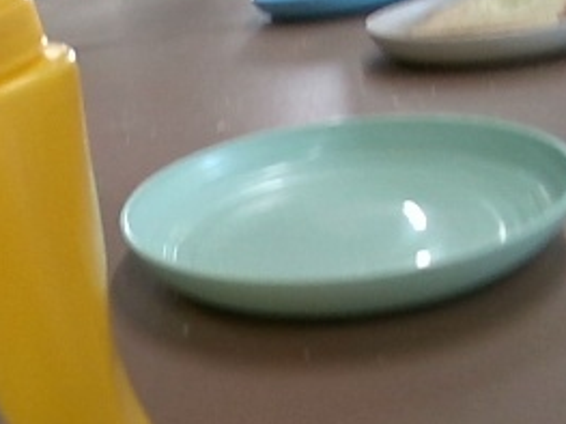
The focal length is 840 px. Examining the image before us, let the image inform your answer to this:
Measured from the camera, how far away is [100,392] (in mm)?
169

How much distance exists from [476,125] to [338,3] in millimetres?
531

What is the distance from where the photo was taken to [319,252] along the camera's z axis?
1.236 feet

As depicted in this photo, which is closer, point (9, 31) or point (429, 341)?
point (9, 31)

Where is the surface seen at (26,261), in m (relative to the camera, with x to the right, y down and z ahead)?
(-0.047, 0.009, 0.150)

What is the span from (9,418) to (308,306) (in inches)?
6.00

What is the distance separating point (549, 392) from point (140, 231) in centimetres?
19.4

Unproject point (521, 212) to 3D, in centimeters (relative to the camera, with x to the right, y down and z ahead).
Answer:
(10.1, 0.2, 38.3)

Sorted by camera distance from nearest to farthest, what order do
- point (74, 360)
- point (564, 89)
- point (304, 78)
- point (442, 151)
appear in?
point (74, 360) → point (442, 151) → point (564, 89) → point (304, 78)

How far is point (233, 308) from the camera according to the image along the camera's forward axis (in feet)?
1.062

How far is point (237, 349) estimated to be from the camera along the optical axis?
312 mm

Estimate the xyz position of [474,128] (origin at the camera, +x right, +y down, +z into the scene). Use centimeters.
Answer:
(9.3, -4.0, 44.8)

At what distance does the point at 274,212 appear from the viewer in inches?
16.86

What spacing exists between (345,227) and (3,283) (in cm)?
26.3

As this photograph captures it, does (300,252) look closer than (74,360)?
No

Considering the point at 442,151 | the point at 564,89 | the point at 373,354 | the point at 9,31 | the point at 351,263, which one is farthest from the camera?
the point at 564,89

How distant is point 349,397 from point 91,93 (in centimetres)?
56.2

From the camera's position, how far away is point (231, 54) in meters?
0.847

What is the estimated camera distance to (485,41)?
2.112 feet

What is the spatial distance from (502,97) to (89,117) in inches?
12.46

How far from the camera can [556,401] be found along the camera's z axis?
266mm

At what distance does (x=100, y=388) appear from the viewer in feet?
0.554

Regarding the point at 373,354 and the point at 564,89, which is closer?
the point at 373,354
